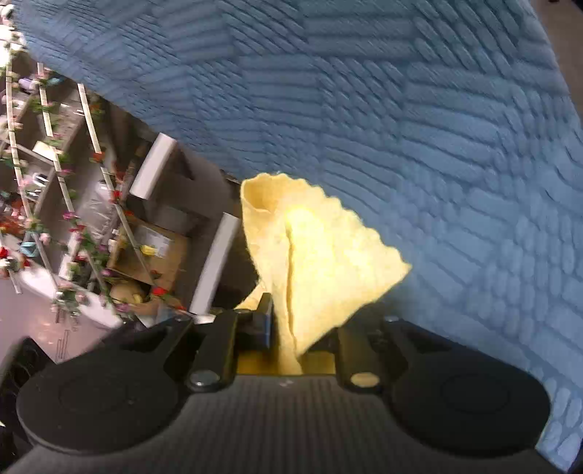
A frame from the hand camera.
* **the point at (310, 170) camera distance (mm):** 235
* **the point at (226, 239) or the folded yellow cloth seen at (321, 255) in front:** folded yellow cloth seen at (321, 255)
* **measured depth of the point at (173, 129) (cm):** 27.9
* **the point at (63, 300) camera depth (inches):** 16.3
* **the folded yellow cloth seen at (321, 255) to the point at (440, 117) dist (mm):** 111
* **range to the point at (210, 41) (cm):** 15.4
